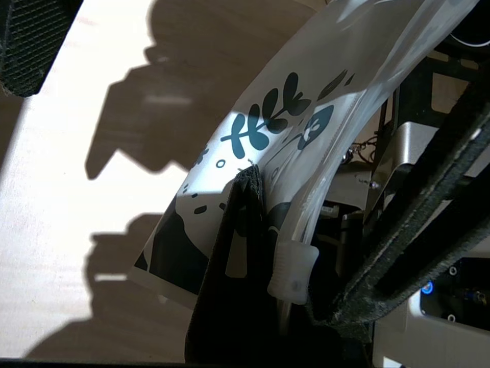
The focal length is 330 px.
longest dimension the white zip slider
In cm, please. 1.4 cm end to end.
